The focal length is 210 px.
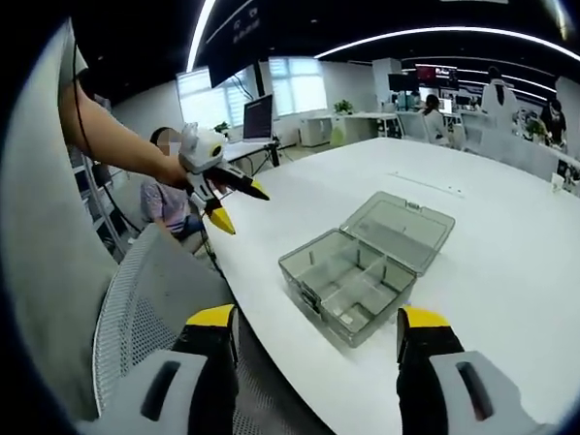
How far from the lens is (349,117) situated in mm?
3454

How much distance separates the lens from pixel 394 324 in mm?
208

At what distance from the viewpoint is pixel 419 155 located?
0.779m

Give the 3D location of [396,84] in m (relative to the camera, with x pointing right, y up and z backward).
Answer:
(1.907, 2.516, -2.848)

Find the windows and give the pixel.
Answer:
(297,85)

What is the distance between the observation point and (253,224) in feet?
1.665

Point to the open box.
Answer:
[358,272]

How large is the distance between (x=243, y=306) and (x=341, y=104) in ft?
14.689

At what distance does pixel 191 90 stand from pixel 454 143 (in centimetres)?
461.2

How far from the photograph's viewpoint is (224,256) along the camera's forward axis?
1.357ft

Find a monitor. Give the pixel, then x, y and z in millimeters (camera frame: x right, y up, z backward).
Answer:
[258, 116], at (-172, 518, -959)

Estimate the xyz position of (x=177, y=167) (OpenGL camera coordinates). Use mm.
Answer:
(-209, 92, -329)

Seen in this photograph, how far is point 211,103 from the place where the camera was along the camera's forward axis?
11.725ft

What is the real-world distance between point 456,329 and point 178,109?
4638mm

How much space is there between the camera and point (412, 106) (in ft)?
9.667

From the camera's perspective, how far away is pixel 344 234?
322 millimetres

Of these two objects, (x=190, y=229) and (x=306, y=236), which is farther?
(x=190, y=229)

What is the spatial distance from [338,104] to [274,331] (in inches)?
177.98

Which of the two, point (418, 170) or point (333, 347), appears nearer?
point (333, 347)

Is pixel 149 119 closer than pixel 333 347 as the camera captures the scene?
No
